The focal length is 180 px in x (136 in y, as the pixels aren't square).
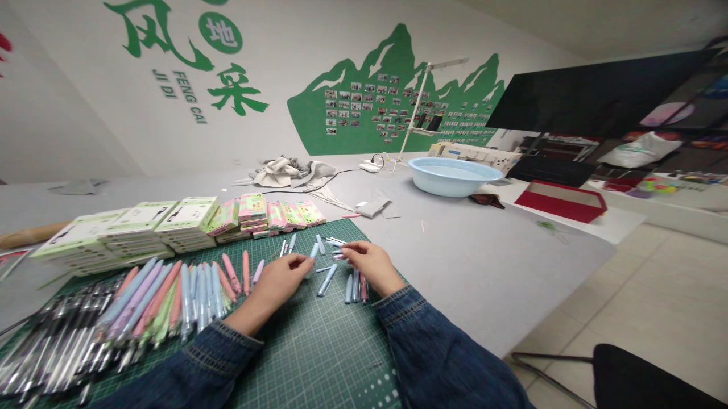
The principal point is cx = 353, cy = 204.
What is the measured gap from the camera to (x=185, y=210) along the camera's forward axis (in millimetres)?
442

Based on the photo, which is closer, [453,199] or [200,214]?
[200,214]

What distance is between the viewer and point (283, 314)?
307mm

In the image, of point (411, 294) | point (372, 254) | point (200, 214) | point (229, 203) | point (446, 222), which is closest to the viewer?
point (411, 294)

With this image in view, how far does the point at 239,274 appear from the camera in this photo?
0.39m

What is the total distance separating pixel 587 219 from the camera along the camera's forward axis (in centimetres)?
69.9

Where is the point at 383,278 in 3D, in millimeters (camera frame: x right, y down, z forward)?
(47, 157, 280)

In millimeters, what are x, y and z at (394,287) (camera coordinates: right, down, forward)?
(61, 168, 267)

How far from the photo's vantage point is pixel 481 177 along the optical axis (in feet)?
2.71

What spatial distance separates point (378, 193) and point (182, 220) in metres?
0.66

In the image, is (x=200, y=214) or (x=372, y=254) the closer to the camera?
(x=372, y=254)

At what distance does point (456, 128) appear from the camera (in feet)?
14.77

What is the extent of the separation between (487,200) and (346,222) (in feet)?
2.10

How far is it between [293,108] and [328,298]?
10.444 ft

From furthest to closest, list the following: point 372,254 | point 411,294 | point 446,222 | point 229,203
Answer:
point 446,222 > point 229,203 > point 372,254 > point 411,294

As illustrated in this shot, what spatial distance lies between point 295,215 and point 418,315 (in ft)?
1.47

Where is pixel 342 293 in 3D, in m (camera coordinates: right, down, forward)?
(-0.024, 0.238, 0.353)

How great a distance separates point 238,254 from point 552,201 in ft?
3.86

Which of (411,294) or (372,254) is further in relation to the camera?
(372,254)

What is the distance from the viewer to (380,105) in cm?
297.9

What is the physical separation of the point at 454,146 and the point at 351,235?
4.075 feet

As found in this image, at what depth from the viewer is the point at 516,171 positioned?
6.791ft

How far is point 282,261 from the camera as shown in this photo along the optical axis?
1.020ft
